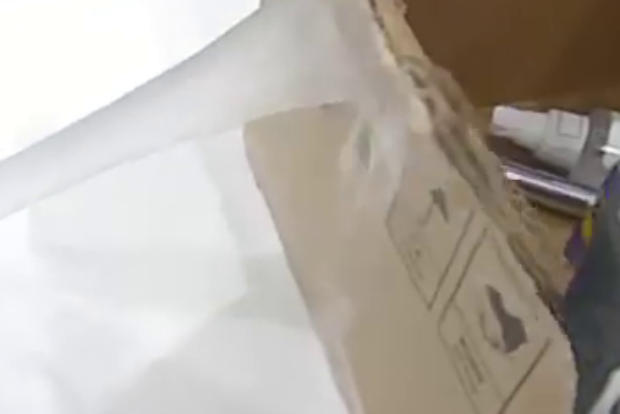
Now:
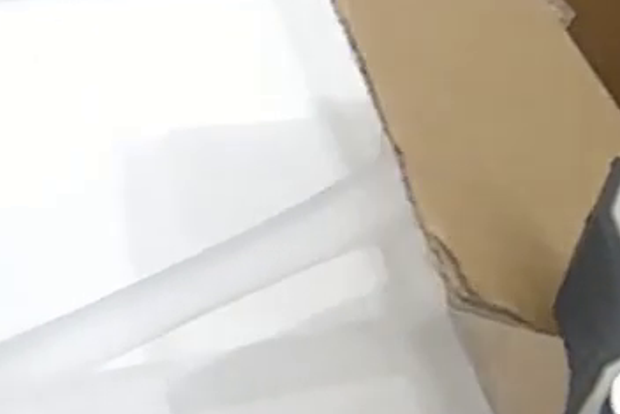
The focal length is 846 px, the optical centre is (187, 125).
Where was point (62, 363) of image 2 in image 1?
out of view
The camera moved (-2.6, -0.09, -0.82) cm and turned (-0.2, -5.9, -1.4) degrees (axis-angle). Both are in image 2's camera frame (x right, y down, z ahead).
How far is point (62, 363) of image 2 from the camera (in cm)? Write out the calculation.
In image 1: out of view, so can't triangulate
Estimated depth ≈ 36.1 cm
